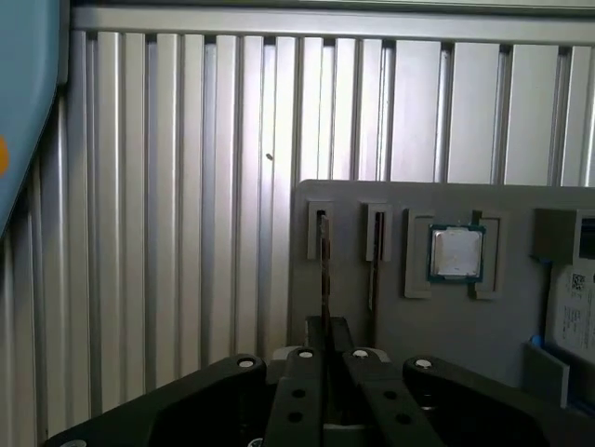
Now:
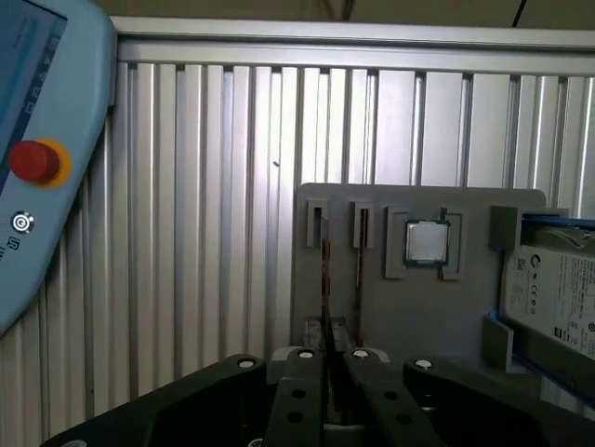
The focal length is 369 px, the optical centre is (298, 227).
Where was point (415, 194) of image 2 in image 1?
[440, 193]
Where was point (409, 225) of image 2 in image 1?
[435, 233]
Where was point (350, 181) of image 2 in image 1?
[360, 177]
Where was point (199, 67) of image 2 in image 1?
[174, 37]
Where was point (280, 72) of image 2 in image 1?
[274, 43]
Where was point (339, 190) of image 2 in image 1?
[347, 188]
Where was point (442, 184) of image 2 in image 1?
[474, 181]
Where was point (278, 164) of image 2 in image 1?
[272, 156]
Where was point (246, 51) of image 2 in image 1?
[232, 17]
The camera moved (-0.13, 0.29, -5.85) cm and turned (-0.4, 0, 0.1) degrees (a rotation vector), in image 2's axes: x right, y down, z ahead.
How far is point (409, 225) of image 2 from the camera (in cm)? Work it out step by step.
Match in image 1: (435, 233)
Lens distortion: small
With the camera's turn undone = (435, 233) rotated by (0.4, 0, -0.1) degrees = (435, 230)
Shift in x = 435 − 409 = 26 px
Pixels from centre = 435 − 298 = 137 px
Depth = (focal length × move right − pixels from centre × move ahead) / shift = (369 × (-0.13) − 137 × (-5.85)) / 26 = (-47.97 − (-801.45)) / 26 = 753.48 / 26 = 29.0 cm
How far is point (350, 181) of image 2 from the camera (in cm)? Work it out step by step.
Match in image 1: (360, 177)
Lens distortion: small
With the camera's turn undone = (360, 177) rotated by (0.4, 0, -0.1) degrees = (360, 174)
Shift in x = 360 − 350 = 10 px
Pixels from centre = 360 − 298 = 62 px
Depth = (focal length × move right − pixels from centre × move ahead) / shift = (369 × (-0.13) − 62 × (-5.85)) / 10 = (-47.97 − (-362.7)) / 10 = 314.73 / 10 = 31.5 cm
